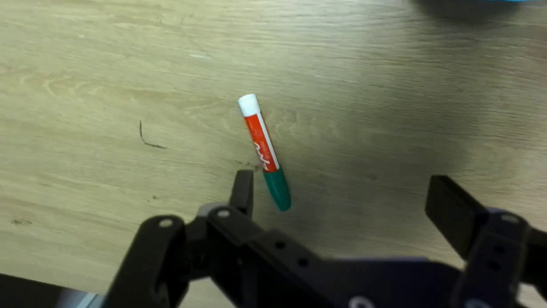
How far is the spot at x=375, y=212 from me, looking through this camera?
35.4 cm
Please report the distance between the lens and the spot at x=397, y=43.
28.4 cm
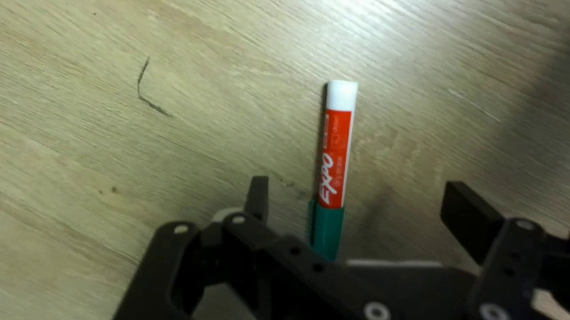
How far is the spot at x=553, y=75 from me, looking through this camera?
20.2 cm
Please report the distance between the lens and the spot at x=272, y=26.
20.3 cm
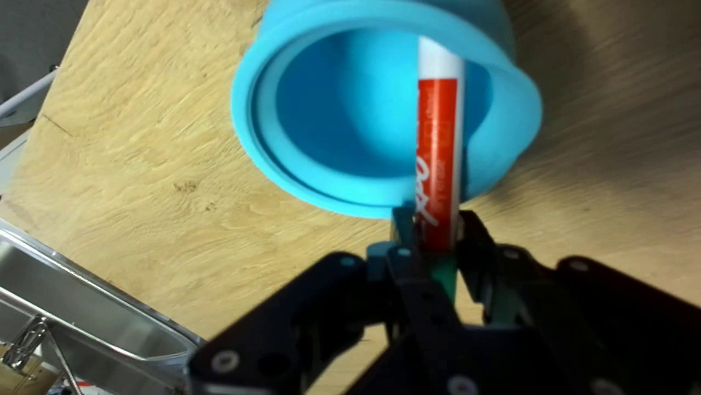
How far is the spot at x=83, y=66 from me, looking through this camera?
26.2 cm
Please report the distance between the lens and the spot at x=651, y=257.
25.0 cm
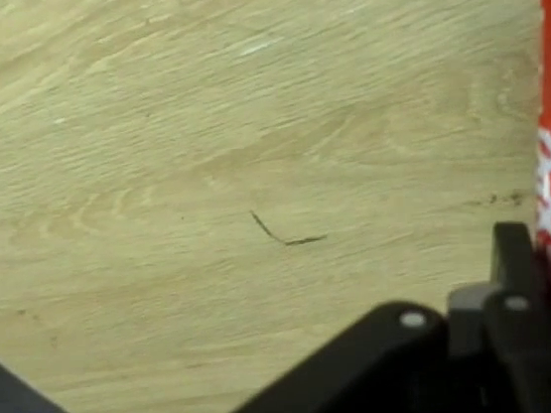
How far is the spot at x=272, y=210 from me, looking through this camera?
37.2 cm
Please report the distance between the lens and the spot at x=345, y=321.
42.0 cm
